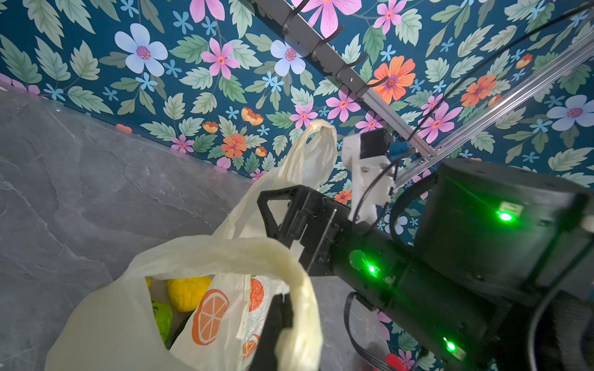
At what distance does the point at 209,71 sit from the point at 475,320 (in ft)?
1.754

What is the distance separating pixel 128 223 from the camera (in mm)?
392

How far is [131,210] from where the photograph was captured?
40.8 cm

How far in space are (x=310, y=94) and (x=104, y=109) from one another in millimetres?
481

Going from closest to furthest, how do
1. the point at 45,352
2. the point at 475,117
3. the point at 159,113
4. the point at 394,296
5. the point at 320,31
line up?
the point at 394,296, the point at 45,352, the point at 320,31, the point at 159,113, the point at 475,117

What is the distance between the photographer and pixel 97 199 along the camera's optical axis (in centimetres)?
38.1

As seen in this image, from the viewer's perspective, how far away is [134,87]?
0.454 m

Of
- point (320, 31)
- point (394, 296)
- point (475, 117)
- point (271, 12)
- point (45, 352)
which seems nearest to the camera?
point (394, 296)

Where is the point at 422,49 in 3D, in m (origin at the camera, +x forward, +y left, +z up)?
(0.475, -0.311, 0.295)

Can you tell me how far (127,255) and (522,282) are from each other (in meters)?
0.479

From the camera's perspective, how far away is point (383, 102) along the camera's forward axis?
52.7 cm

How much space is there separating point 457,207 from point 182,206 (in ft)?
1.628

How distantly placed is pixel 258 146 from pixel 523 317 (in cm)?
57.3

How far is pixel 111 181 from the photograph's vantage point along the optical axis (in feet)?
1.361

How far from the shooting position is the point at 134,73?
435 millimetres

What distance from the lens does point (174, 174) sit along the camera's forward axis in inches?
20.16

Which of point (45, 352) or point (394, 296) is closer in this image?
point (394, 296)

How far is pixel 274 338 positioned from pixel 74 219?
44.5cm

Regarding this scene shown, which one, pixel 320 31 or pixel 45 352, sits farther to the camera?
pixel 320 31

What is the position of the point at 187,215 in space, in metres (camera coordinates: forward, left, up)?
(0.473, 0.227, -0.061)

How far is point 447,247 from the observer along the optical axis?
12.0 cm

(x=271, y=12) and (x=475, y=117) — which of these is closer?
(x=271, y=12)

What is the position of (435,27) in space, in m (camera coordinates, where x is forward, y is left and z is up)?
(0.446, -0.320, 0.322)
